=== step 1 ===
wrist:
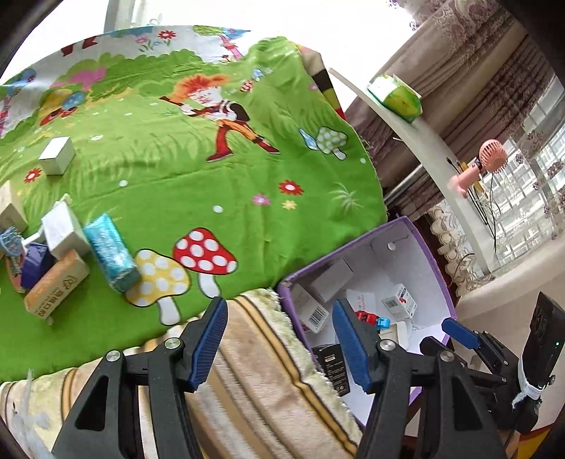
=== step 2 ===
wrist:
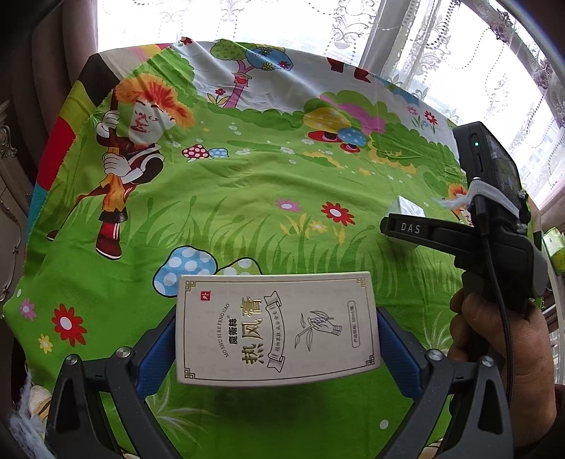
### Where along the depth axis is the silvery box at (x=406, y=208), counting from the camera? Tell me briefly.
About 8.1 inches from the camera.

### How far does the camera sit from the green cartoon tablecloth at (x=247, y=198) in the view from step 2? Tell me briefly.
Roughly 9.0 inches from the viewpoint.

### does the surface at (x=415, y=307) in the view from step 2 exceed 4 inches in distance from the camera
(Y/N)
Y.

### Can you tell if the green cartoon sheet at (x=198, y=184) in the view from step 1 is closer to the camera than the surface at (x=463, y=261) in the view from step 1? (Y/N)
Y.

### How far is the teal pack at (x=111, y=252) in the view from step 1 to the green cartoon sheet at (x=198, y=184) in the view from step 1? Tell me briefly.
Close to 5.2 inches.

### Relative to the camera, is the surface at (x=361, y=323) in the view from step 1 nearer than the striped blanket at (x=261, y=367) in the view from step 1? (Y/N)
Y.

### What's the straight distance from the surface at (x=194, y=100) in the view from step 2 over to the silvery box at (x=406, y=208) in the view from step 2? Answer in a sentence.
The distance is about 13.3 inches.

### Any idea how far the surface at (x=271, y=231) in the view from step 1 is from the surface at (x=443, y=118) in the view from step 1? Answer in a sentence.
It's about 47.2 inches.

